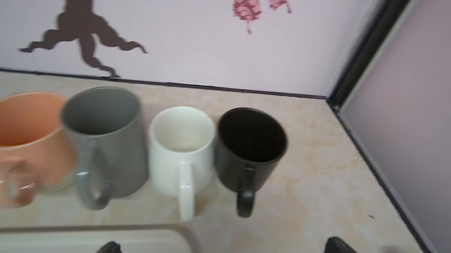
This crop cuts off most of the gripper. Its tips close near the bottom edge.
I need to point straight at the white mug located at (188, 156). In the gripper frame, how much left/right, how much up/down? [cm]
left by 3.6 cm, down by 4.3 cm

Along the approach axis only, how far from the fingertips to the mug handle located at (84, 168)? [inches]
3.9 in

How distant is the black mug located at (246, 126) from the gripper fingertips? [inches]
8.1 in

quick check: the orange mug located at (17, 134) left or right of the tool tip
left

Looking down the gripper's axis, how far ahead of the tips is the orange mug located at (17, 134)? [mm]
174 mm

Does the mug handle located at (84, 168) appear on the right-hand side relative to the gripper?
nope

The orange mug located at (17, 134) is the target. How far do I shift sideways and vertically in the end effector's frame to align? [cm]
left by 25.4 cm, down by 3.5 cm

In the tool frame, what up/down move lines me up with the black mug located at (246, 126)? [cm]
down by 3.7 cm

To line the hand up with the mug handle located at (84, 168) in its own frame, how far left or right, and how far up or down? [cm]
left by 12.7 cm, down by 3.0 cm

